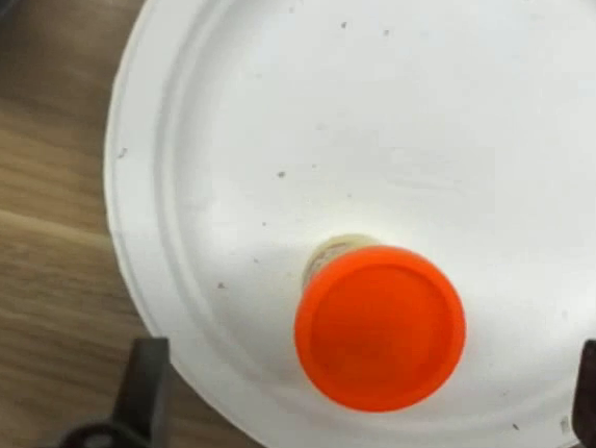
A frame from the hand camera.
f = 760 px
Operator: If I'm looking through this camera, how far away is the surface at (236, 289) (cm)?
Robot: 27.5
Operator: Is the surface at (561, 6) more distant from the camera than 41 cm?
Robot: no
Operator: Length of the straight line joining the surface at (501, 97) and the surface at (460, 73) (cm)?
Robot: 1.7
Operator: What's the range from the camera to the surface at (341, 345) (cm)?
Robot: 23.0
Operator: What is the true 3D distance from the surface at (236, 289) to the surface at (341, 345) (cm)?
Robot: 5.9
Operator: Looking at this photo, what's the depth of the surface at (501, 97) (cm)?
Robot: 27.0
